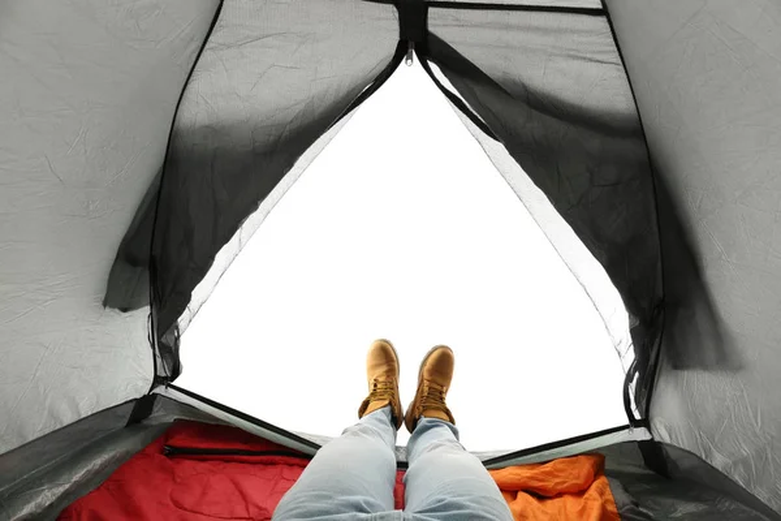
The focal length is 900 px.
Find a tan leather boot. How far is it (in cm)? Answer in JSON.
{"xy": [382, 380], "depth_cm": 234.6}
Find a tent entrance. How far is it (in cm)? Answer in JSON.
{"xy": [410, 289], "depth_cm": 253.4}
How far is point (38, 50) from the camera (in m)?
1.692
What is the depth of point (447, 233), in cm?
254.0
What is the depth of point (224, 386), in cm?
237.4
